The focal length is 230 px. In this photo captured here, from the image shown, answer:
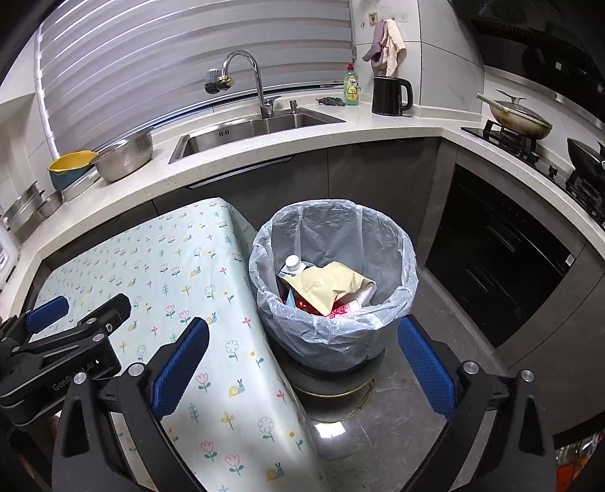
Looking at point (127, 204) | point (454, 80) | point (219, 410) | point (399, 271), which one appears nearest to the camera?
point (219, 410)

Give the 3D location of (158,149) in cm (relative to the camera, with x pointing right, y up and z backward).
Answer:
(-59.3, 42.6, -75.1)

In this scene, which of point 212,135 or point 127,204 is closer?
point 127,204

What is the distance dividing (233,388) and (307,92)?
1.220 m

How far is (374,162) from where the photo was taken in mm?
708

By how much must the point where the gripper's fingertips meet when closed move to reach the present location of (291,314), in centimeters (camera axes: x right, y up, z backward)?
(-1.6, -3.3, -13.5)

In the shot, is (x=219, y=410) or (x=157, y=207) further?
(x=157, y=207)

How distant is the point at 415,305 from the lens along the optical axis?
1.058 metres

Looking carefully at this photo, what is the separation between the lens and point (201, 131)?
2.815 ft

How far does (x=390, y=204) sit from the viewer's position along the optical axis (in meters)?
0.861

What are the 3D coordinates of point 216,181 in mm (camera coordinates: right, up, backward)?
(-225, 188, -555)

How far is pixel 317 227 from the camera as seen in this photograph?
448 millimetres

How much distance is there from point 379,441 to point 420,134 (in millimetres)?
1137

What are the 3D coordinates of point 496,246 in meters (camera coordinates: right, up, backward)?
(0.721, 0.028, -0.659)

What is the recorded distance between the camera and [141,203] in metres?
0.491

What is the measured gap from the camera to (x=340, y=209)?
41.8cm

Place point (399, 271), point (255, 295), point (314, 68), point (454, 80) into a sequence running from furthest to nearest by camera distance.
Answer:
point (314, 68) → point (454, 80) → point (399, 271) → point (255, 295)

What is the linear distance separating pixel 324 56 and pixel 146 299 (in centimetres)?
128.9

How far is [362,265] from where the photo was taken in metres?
0.478

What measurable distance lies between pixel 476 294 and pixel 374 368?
0.690 m

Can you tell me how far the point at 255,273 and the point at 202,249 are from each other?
123mm

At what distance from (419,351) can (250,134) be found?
1057 mm

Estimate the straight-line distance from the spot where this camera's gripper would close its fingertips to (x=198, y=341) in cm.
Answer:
6.0

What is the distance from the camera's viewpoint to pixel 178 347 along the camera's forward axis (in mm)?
81

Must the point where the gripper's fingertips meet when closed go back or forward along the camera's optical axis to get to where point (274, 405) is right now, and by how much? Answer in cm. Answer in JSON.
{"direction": "forward", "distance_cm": 6.4}

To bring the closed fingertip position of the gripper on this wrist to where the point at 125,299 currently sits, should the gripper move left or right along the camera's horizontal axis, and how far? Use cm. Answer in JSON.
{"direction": "left", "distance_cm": 12.6}

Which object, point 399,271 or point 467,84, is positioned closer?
point 399,271
